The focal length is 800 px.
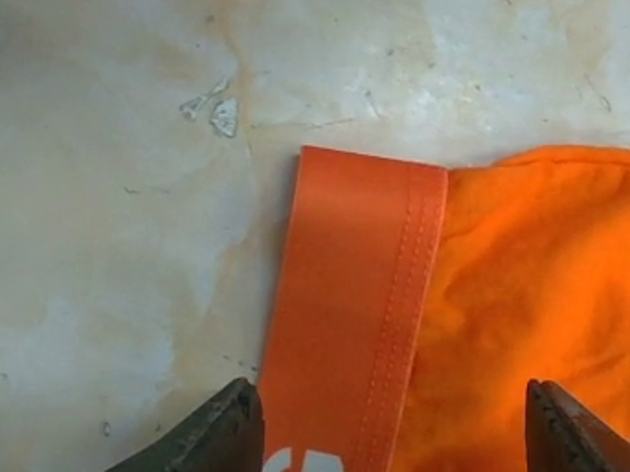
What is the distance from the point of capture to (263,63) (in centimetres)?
16.9

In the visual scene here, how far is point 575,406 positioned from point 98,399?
0.313 feet

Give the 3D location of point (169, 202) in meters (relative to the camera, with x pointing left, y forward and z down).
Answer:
(0.029, 0.166, -0.006)

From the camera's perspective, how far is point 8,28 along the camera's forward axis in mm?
166

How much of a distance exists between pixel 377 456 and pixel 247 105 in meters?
0.077

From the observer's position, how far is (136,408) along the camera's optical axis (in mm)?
164

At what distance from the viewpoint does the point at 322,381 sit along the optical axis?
0.161 meters

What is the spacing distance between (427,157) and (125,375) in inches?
3.05

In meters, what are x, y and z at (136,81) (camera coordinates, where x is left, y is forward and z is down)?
(0.035, 0.167, -0.031)

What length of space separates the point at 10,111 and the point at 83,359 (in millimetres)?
51

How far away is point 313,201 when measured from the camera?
15.8 centimetres

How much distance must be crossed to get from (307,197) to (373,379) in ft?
0.128

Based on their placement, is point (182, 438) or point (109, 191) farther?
point (109, 191)

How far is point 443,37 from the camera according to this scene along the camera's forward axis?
0.564ft

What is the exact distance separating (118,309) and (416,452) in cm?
6.7

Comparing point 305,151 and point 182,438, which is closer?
point 182,438

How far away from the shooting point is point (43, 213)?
164 mm

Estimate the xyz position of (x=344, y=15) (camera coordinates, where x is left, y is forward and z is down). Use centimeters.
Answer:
(-0.7, 17.1, -4.6)

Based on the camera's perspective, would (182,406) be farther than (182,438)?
Yes

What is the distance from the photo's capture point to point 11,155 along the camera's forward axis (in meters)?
0.164

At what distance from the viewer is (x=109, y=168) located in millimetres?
166
